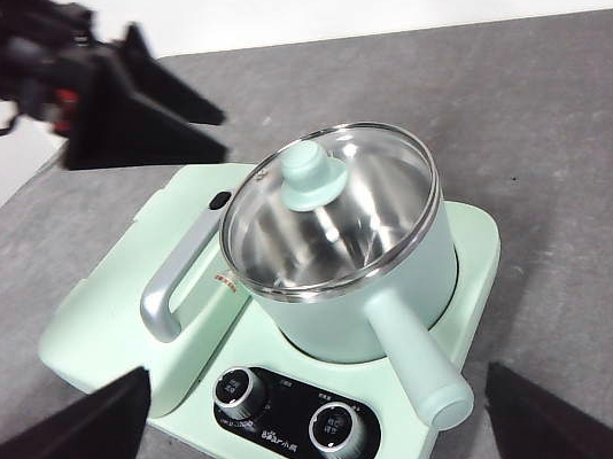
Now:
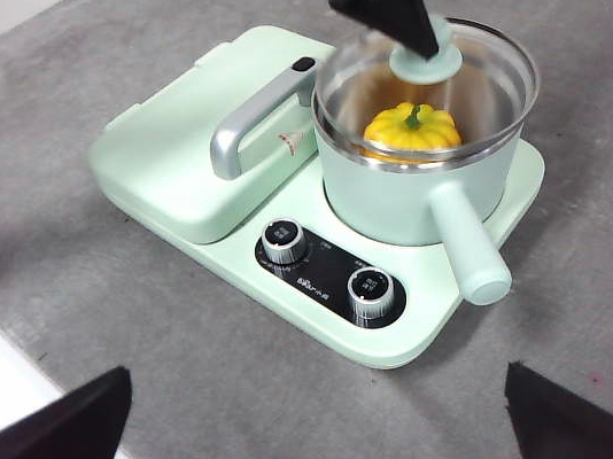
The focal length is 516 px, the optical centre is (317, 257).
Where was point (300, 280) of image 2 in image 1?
[264, 434]
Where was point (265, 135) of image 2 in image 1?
[201, 281]
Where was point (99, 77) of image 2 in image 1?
[63, 249]
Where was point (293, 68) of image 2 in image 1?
[210, 208]
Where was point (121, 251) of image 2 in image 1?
hidden
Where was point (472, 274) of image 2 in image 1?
[425, 400]
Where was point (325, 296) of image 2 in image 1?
[293, 447]
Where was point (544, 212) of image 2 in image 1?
[519, 270]
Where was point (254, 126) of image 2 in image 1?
[181, 279]
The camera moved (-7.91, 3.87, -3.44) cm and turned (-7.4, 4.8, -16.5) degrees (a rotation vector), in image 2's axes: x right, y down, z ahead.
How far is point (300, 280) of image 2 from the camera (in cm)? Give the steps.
In image 1: (264, 434)
Lens distortion: small
Without the rotation = (264, 434) rotated by (7.4, -4.8, 16.5) degrees = (185, 338)
Disparity in x = 185 - 300 = -115 px
Pixels from centre = 185 - 317 = -132 px
Depth = (focal length * move right - pixels from centre * move ahead) / disparity = (516 * (-7.91) - (-132) * (-3.44)) / (-115) = (-4081.56 - 454.08) / (-115) = -4535.64 / (-115) = 39.4 cm
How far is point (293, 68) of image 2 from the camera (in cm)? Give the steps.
In image 1: (210, 208)
Lens distortion: small
Without the rotation = (210, 208) rotated by (7.4, -4.8, 16.5) degrees = (190, 102)
Disparity in x = 190 - 293 = -103 px
Pixels from centre = 190 - 317 = -127 px
Depth = (focal length * move right - pixels from centre * move ahead) / disparity = (516 * (-7.91) - (-127) * (-3.44)) / (-103) = (-4081.56 - 436.88) / (-103) = -4518.44 / (-103) = 43.9 cm
